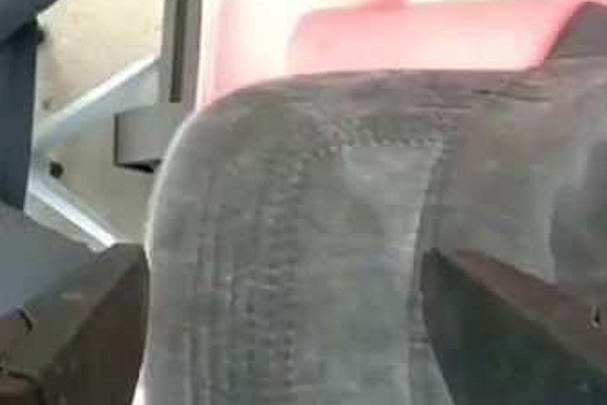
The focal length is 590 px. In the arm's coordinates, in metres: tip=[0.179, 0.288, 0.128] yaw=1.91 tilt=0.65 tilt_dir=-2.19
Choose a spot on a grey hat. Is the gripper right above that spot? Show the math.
Grey hat: at (577, 165)
Where the gripper would land: (302, 261)
Error right in the picture ≈ 0.050 m
Error up in the picture ≈ 0.019 m
Picture right, in the arm's axes = (cos(yaw), sin(yaw)) = (cos(1.91), sin(1.91)) = (-0.333, 0.943)
Picture up, in the arm's axes = (-sin(yaw), cos(yaw)) = (-0.943, -0.333)
Move = error right * picture right + error up * picture up = 0.050 * (-0.333, 0.943) + 0.019 * (-0.943, -0.333) = (-0.035, 0.041) m
New position = tip + move = (0.179, 0.288) + (-0.035, 0.041) = (0.144, 0.329) m
Length of the move = sqrt((-0.035)^2 + 0.041^2) = 0.054 m
Lined up (within 0.02 m)? 0.054 >= 0.02, so no
